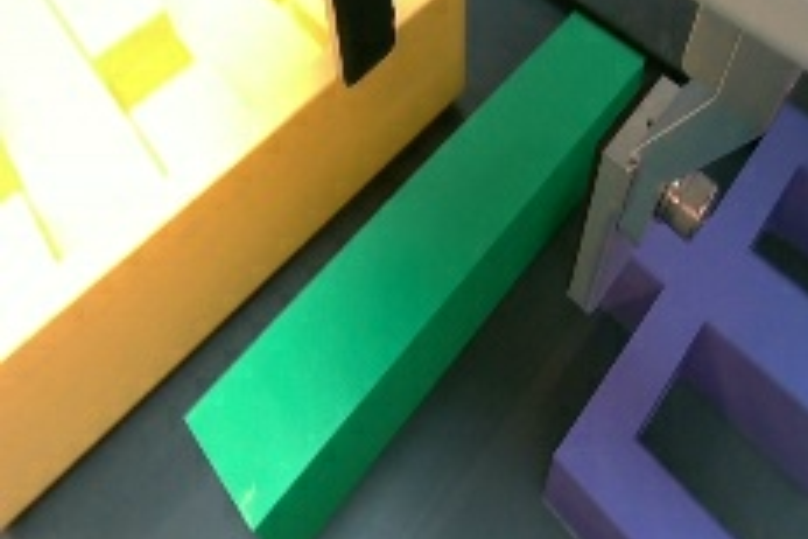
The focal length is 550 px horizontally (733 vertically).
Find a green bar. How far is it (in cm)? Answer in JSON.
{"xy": [309, 407], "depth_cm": 16.5}
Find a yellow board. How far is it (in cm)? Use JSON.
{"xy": [176, 113], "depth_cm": 19.8}
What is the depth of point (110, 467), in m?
0.197
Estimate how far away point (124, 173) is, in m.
0.197
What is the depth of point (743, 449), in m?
0.192
